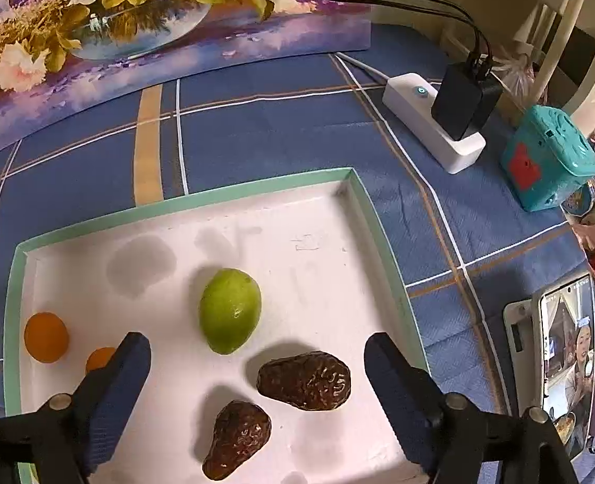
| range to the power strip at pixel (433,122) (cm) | 26.9 |
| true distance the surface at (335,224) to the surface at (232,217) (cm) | 7.9 |
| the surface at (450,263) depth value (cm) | 23.2 |
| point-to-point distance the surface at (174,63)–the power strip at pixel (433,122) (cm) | 28.8 |
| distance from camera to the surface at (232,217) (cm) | 24.2 |
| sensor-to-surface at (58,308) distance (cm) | 20.0 |
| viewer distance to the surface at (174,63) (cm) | 31.1 |
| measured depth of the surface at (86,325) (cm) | 19.7 |
